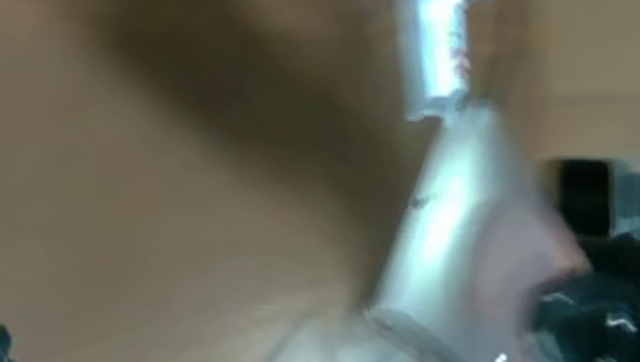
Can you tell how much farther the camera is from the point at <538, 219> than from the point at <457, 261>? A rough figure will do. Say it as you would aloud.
Four centimetres
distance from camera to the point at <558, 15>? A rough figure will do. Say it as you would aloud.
Eighty-nine centimetres
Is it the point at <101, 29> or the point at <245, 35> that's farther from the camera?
The point at <245, 35>
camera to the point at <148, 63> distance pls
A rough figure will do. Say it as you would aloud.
Thirty-three centimetres
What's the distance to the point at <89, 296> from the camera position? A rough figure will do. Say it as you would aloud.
Thirty centimetres
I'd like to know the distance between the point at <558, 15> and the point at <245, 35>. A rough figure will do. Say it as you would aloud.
Sixty-five centimetres
